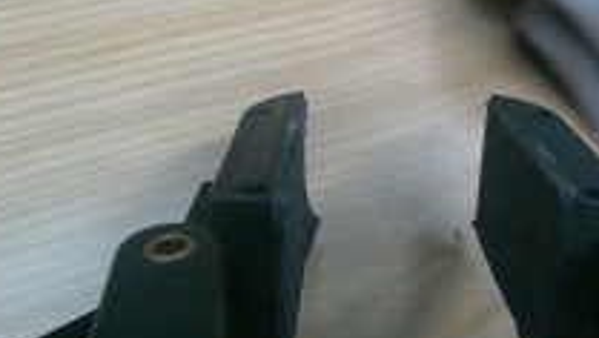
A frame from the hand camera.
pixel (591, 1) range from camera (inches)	5
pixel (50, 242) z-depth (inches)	4
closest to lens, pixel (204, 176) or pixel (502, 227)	pixel (502, 227)
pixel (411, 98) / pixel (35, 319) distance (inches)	3
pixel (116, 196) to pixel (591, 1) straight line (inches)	4
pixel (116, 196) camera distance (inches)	5
